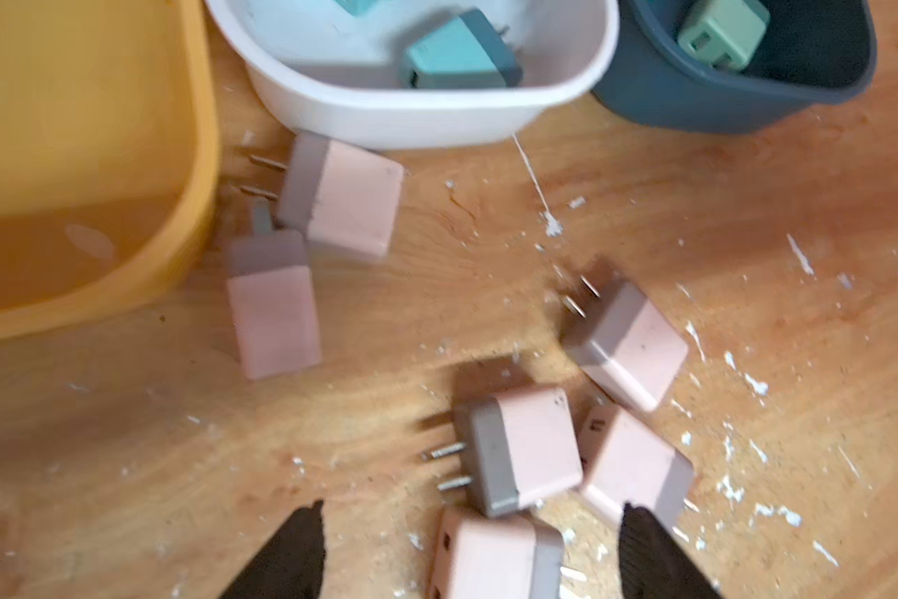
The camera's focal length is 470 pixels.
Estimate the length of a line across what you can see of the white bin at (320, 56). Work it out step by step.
Actual size: about 15.8 cm
Opposite edges: (206, 1), (616, 1)
Apparent size = 616 - 206 = 410 px
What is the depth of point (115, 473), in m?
0.168
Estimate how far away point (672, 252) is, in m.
0.267
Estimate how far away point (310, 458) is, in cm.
18.9
